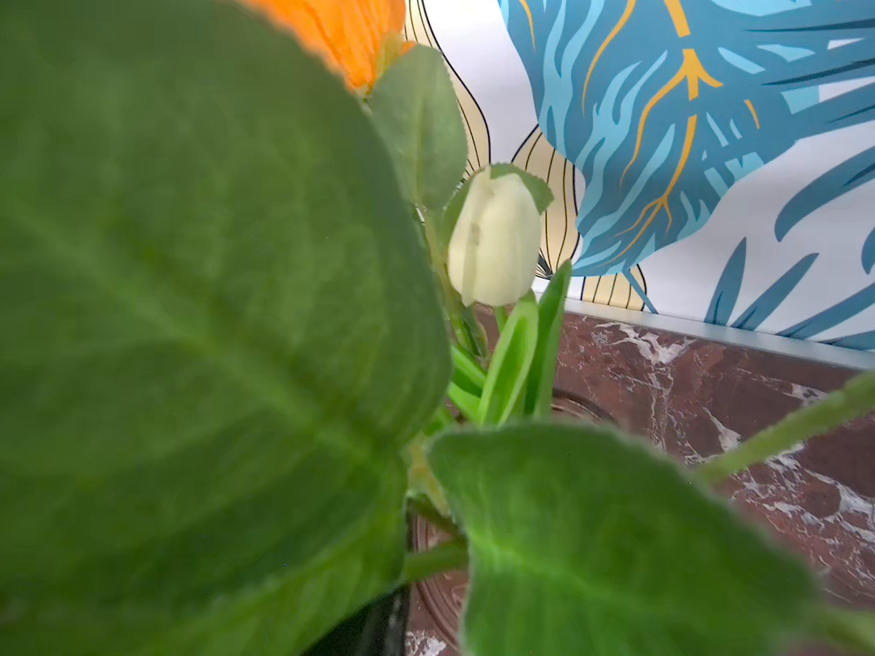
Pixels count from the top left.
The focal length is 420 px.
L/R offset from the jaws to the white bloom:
Right 0.5 centimetres.
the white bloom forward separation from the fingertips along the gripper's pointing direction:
5.8 centimetres.
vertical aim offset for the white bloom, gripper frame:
Up 3.4 centimetres.
